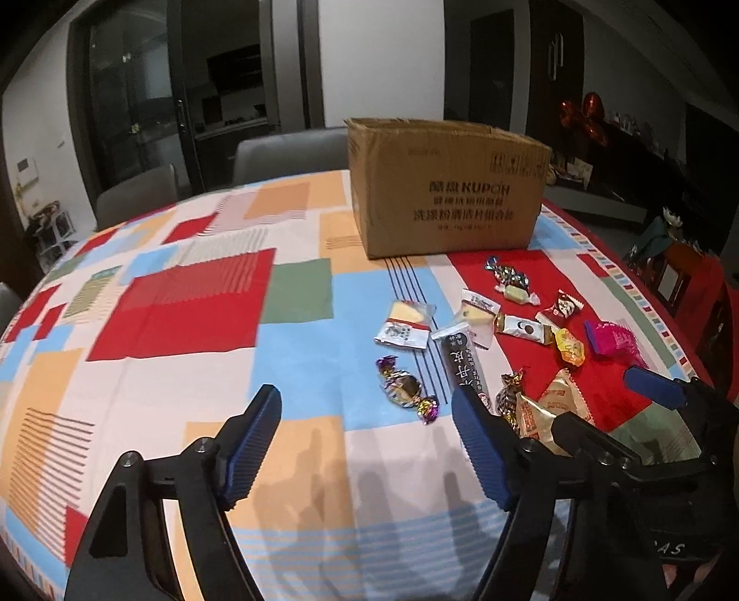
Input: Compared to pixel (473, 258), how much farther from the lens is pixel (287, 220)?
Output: 95 mm more distance.
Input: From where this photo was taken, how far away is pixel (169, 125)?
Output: It's roughly 1176 mm from the lens.
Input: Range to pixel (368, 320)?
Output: Roughly 262 mm.
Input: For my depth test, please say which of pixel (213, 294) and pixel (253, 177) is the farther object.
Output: My answer is pixel (253, 177).
